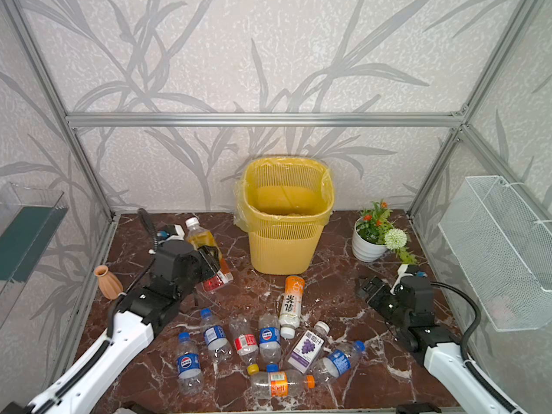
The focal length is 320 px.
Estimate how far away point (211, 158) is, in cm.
109.6
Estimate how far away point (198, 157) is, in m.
1.08
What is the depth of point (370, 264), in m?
1.08
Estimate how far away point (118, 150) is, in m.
1.06
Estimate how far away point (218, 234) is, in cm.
116.5
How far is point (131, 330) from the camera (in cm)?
50.4
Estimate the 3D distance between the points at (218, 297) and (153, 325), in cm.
47.7
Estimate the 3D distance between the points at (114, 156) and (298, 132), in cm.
61.6
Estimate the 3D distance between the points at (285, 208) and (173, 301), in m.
0.60
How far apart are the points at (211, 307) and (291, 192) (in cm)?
44.6
